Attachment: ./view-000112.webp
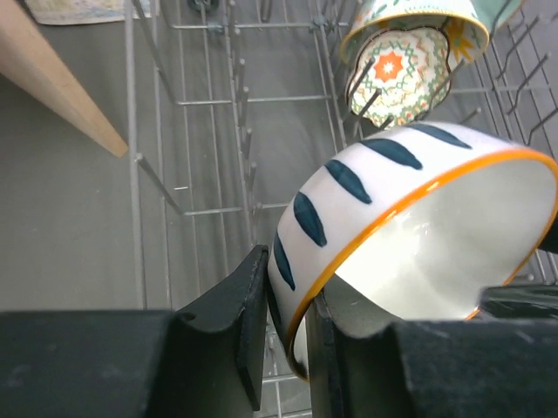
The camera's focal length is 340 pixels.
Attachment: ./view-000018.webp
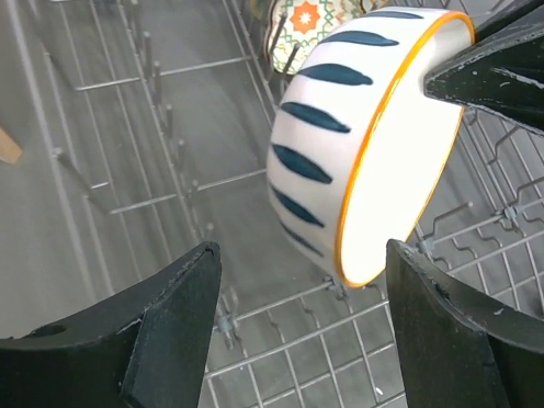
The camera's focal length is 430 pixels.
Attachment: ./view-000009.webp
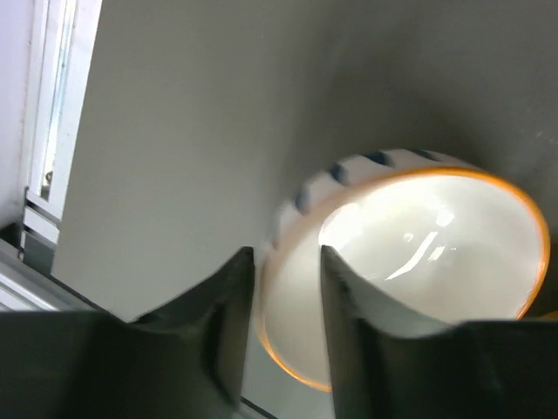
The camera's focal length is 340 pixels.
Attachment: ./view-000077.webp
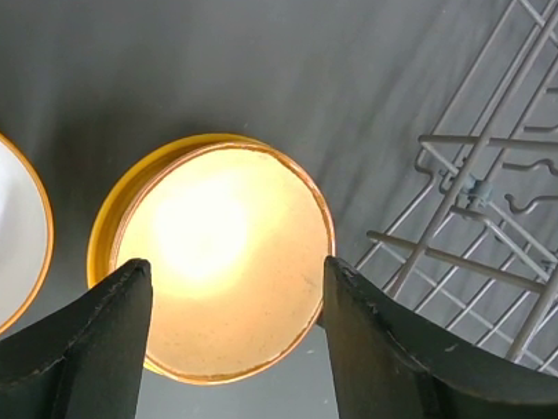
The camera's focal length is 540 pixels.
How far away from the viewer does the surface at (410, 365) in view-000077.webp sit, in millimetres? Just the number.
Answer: 78
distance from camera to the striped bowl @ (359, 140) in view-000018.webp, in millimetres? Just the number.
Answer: 118
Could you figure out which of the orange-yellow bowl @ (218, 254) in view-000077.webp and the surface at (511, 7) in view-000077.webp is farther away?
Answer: surface at (511, 7) in view-000077.webp
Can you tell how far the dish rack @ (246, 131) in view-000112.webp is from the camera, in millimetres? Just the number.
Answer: 364
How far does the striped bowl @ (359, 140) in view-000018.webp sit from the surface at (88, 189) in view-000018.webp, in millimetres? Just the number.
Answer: 313
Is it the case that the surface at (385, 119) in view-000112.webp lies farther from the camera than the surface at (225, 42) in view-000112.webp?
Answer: no
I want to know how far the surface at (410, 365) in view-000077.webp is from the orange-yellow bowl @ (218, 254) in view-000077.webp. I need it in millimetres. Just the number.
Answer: 228
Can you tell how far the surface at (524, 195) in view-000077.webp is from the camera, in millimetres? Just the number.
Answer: 412
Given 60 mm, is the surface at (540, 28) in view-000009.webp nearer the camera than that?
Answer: no
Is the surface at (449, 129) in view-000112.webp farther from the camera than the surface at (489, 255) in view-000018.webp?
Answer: no
